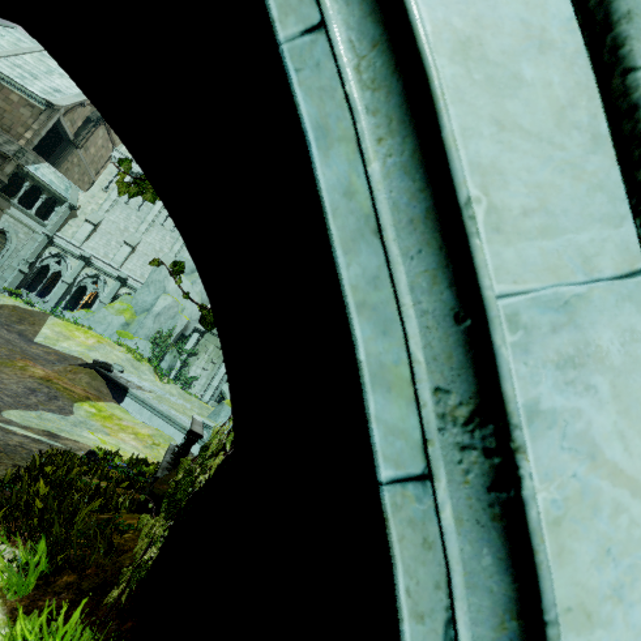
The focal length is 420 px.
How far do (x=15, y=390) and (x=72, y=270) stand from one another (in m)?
23.7

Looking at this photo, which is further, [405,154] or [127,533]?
[127,533]

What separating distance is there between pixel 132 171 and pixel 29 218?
8933mm

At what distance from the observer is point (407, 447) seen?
0.58m

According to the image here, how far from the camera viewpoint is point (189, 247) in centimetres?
364

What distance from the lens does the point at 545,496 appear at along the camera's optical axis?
51cm

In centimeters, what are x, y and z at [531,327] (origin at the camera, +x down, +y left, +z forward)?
(1, -28, 54)

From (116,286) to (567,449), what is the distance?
3919 centimetres

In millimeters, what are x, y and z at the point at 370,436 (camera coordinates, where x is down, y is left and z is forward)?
(167, -72, 593)

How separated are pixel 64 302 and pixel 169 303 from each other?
882cm

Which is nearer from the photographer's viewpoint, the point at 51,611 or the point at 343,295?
the point at 343,295

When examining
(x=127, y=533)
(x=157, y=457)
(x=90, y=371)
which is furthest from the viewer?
(x=90, y=371)

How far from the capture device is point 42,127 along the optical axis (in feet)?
110

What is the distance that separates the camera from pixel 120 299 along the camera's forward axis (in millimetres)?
35176

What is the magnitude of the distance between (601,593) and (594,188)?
0.55m

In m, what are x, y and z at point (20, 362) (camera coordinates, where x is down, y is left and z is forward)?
(1.75, 12.41, 17.61)

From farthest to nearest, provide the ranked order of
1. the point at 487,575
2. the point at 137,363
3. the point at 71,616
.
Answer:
the point at 137,363
the point at 71,616
the point at 487,575

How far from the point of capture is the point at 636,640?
1.71ft

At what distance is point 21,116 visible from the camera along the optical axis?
33.4 m

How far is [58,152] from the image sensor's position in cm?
3744

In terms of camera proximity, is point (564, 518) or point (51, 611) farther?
point (51, 611)

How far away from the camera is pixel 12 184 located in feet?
150

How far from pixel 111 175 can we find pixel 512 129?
4287 centimetres
